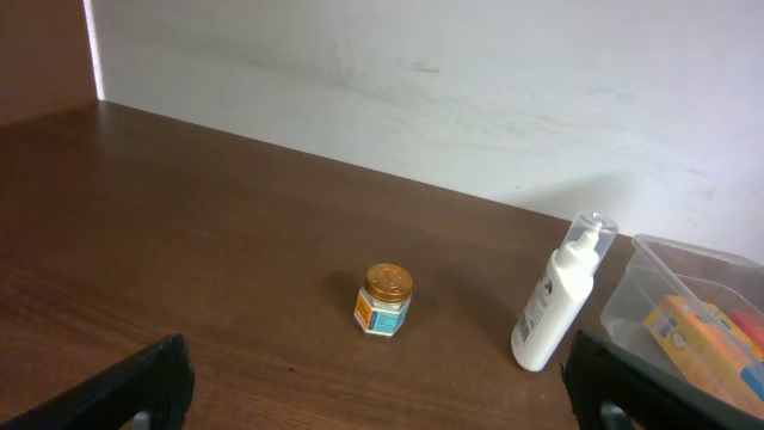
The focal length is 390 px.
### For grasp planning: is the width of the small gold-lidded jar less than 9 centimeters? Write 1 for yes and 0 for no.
1

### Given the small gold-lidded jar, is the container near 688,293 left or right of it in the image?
Right.

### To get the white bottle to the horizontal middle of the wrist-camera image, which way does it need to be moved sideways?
Left.

